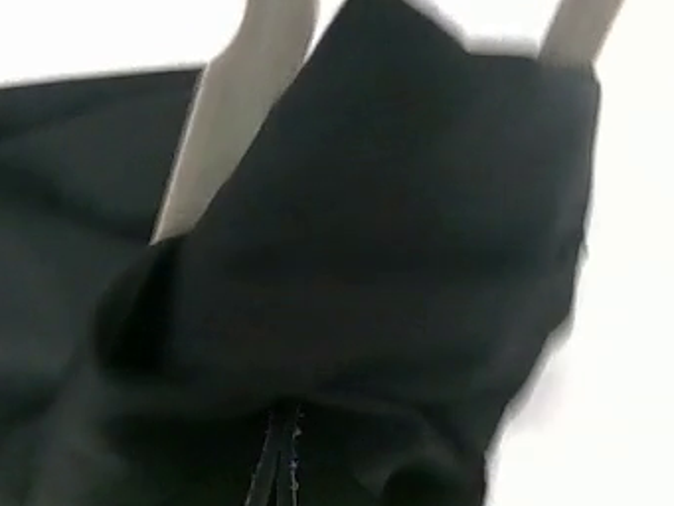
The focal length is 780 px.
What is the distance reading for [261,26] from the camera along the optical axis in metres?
0.149

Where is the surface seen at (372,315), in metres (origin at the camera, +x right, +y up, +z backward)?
(0.006, -0.011, -0.140)

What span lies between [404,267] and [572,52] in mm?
51

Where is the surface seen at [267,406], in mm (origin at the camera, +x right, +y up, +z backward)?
(-12, -26, -133)

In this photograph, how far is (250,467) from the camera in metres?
0.106

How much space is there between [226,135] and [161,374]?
0.046 metres

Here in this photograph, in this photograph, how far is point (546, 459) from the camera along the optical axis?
166mm

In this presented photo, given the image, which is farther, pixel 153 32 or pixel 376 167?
pixel 153 32

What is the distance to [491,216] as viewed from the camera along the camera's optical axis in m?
0.142

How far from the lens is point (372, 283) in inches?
5.52

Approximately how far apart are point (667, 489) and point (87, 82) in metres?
0.164

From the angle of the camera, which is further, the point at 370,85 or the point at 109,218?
the point at 109,218

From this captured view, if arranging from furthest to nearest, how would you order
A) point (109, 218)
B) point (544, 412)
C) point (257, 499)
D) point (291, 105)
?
point (109, 218), point (544, 412), point (291, 105), point (257, 499)

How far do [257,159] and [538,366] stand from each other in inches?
2.80

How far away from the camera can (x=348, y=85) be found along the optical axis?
0.452ft

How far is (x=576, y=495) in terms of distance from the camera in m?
0.164

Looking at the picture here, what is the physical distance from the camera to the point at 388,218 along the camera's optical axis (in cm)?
13.9

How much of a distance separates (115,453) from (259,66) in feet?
0.248

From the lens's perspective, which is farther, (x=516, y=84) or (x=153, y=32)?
(x=153, y=32)

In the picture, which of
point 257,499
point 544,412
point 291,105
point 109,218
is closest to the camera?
point 257,499

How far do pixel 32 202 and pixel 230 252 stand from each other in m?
0.092

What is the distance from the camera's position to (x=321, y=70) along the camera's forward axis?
13.7cm

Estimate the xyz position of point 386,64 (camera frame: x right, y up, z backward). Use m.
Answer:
(0.009, 0.033, -0.139)
